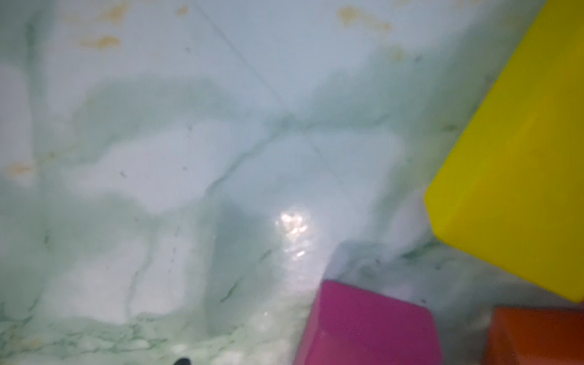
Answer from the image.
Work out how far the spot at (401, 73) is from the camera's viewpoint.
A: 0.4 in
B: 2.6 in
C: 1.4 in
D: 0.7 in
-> B: 2.6 in
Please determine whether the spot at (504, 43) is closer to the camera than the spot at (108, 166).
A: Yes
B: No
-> A: Yes
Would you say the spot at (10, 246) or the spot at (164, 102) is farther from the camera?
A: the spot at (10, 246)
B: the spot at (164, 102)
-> A: the spot at (10, 246)
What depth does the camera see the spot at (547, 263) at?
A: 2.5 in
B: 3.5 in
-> A: 2.5 in
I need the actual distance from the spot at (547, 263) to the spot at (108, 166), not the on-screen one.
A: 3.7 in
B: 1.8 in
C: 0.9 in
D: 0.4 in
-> A: 3.7 in
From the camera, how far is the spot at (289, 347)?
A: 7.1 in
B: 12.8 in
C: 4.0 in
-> C: 4.0 in
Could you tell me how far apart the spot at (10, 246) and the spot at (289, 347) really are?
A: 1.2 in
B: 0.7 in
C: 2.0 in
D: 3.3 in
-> D: 3.3 in
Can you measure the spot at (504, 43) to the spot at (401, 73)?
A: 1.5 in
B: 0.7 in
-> B: 0.7 in
